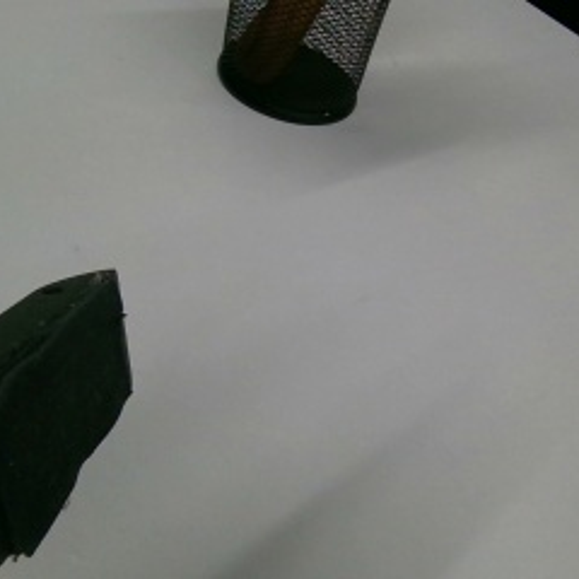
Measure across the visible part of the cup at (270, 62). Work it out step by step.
Real span ~ 8.3 cm
Opposite edges: (218, 62), (367, 62)
Span in the image = 367 - 218 = 149 px
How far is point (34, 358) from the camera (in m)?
0.065
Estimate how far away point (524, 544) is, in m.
0.173
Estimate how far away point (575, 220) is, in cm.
31.1
